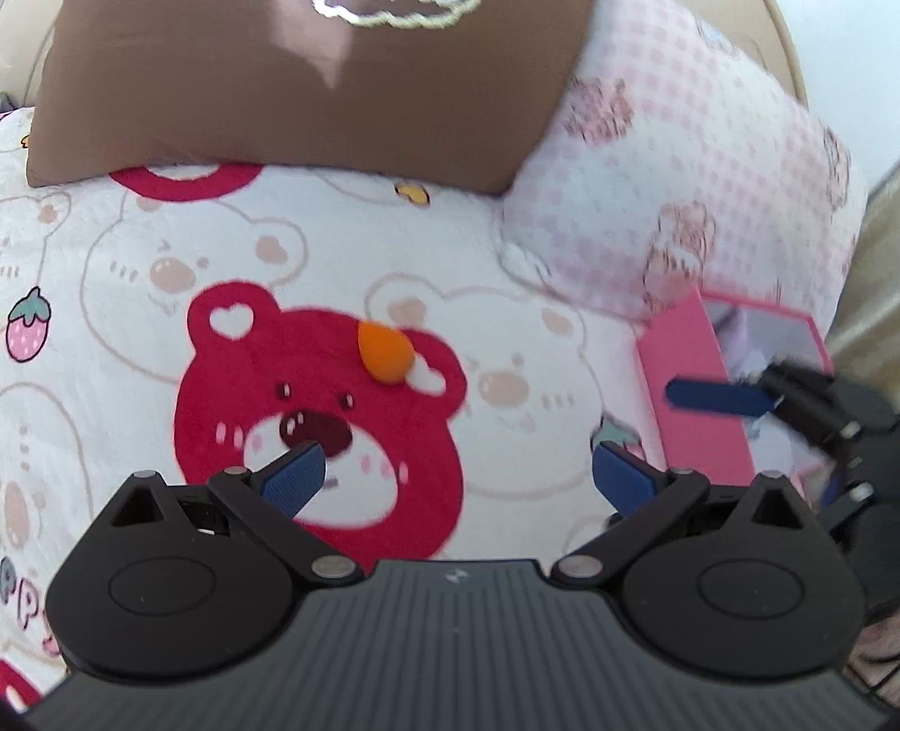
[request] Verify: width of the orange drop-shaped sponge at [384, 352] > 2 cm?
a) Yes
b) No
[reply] a
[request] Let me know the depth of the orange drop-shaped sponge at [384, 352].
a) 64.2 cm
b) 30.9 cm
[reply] b
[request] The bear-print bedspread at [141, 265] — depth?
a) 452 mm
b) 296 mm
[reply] b
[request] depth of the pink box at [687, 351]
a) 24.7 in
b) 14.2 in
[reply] b
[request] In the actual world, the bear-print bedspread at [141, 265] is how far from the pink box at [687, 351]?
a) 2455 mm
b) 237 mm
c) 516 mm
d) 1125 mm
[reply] c
